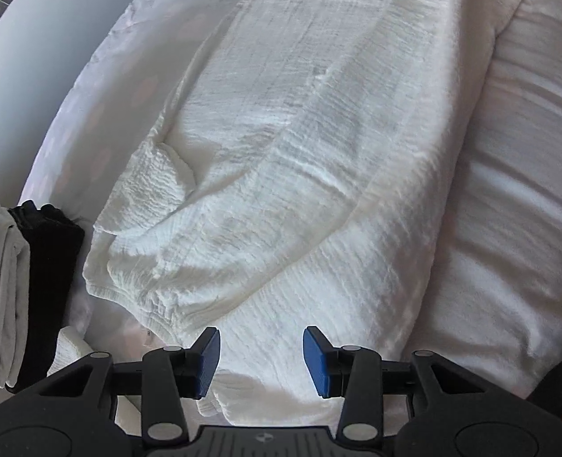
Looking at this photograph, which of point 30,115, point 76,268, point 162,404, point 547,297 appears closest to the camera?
point 162,404

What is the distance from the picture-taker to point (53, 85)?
137.7 cm

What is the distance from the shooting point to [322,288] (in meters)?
0.207

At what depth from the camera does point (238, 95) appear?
36.6cm

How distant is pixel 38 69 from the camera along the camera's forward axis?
50.23 inches

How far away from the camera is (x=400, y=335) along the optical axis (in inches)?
7.64

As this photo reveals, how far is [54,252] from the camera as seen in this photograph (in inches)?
16.82

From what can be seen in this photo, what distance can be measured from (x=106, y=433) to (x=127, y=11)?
1.278 metres

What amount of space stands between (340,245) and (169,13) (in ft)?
2.329

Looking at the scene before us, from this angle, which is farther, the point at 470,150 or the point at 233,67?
the point at 233,67

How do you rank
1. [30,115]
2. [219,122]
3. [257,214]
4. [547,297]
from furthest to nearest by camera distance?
[30,115]
[219,122]
[257,214]
[547,297]

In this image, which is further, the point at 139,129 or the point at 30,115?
the point at 30,115

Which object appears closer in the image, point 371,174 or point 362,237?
point 362,237

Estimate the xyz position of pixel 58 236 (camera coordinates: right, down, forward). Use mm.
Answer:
(-342, 5, 431)

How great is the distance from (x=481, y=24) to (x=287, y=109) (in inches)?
8.51

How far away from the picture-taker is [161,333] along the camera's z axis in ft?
1.037

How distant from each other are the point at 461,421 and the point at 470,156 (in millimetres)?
219

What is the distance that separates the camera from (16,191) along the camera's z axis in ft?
4.712

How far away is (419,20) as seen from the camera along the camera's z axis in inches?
10.21

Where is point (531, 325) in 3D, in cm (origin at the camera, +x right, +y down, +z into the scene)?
(17.1, 6.0, 17.1)

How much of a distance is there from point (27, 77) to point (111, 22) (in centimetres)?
55.7

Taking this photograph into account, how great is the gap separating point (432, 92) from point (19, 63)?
1934 mm

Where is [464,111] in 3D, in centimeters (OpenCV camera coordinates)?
(14.2, -9.3, 21.8)
